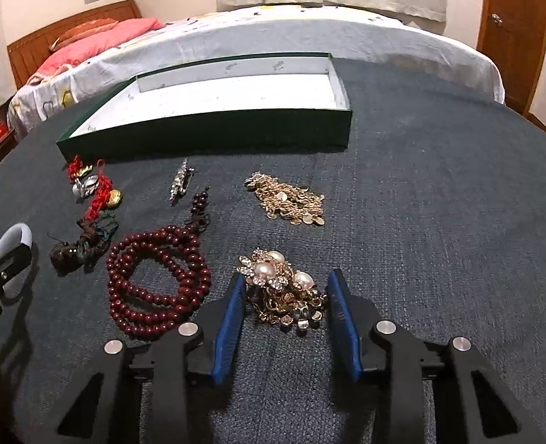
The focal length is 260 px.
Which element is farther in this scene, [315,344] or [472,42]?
[472,42]

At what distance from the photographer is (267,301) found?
0.383 ft

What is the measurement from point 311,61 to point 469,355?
1.258 feet

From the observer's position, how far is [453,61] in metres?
0.408

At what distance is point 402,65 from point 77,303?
26.45 inches

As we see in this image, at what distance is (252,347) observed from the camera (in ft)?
0.358

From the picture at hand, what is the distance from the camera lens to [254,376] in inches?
3.93

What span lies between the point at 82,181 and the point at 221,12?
1915 millimetres

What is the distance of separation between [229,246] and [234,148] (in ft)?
0.334

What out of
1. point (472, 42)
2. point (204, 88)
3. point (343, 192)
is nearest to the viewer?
point (343, 192)

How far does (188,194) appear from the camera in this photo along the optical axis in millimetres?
182

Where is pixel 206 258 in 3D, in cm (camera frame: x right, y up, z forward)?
(-3.8, -2.1, 14.4)

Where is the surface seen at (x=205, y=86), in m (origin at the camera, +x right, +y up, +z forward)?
(-0.102, 0.199, 0.337)

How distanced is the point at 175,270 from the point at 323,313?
0.272 ft

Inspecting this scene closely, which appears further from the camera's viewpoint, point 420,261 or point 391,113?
point 391,113

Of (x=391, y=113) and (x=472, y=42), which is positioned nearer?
(x=391, y=113)

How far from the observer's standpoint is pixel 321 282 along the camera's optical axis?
0.128m

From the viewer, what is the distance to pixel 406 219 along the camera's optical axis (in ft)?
0.490

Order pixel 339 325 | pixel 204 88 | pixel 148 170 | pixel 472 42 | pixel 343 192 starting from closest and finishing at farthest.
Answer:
1. pixel 339 325
2. pixel 343 192
3. pixel 148 170
4. pixel 204 88
5. pixel 472 42

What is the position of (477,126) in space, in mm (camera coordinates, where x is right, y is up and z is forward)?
(252, 117, 230)

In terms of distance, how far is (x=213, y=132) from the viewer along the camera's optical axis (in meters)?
0.203

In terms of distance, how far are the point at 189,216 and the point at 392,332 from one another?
14.0cm

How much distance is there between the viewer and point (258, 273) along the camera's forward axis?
11.9cm
